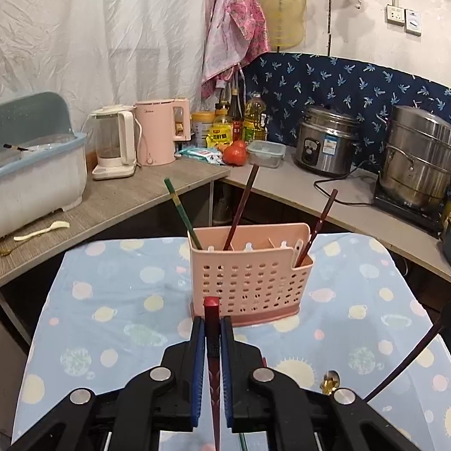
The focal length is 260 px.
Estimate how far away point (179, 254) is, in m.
0.543
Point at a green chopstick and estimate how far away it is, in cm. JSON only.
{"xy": [168, 183], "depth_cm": 32.2}
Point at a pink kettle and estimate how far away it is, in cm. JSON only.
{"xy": [159, 123], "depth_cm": 78.2}
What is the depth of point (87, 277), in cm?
47.3
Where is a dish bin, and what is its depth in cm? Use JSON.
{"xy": [255, 281], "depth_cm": 36.3}
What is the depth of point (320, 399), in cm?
6.5
